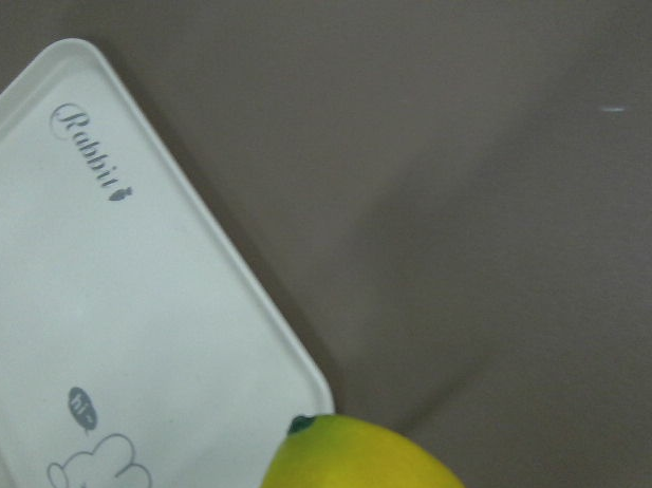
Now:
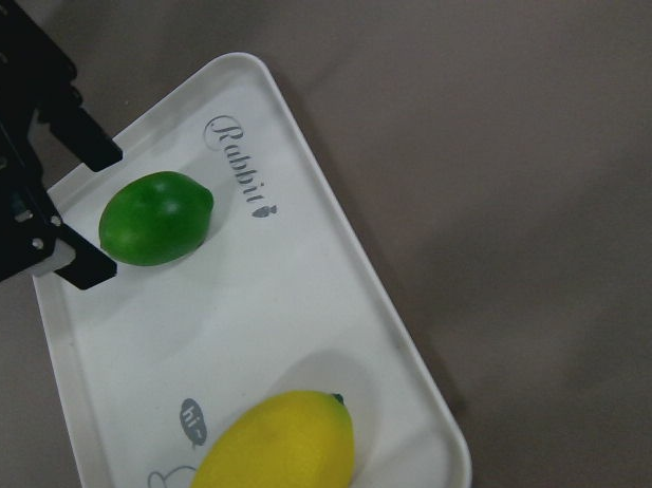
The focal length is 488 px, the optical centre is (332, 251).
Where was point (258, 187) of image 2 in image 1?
[111, 171]
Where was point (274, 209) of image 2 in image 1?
[129, 191]
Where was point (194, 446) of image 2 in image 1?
[87, 431]
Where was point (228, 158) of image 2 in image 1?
[78, 146]
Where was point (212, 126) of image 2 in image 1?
[58, 115]
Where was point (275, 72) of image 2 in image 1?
[112, 54]
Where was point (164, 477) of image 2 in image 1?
[62, 467]
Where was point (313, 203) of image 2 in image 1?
[165, 180]
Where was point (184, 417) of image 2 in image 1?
[73, 406]
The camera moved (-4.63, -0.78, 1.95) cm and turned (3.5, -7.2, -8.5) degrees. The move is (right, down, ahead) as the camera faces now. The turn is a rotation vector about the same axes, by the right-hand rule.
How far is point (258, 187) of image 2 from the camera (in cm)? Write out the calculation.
Match in image 1: (111, 171)
Lens distortion: small
With the camera's turn undone = (111, 171) rotated by (-3.5, 7.2, 8.5) degrees = (194, 179)
Disparity in x = 194 - 258 = -64 px
Pixels from centre = 194 - 332 = -138 px
Depth = (focal length × move right - pixels from centre × move ahead) / disparity = (488 × (-4.63) - (-138) × 1.95) / (-64) = (-2259.44 - (-269.1)) / (-64) = -1990.34 / (-64) = 31.1 cm
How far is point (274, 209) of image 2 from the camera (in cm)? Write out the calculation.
Match in image 1: (129, 191)
Lens distortion: small
With the camera's turn undone = (129, 191) rotated by (-3.5, 7.2, 8.5) degrees = (207, 199)
Disparity in x = 207 - 274 = -67 px
Pixels from centre = 207 - 332 = -125 px
Depth = (focal length × move right - pixels from centre × move ahead) / disparity = (488 × (-4.63) - (-125) × 1.95) / (-67) = (-2259.44 - (-243.75)) / (-67) = -2015.69 / (-67) = 30.1 cm
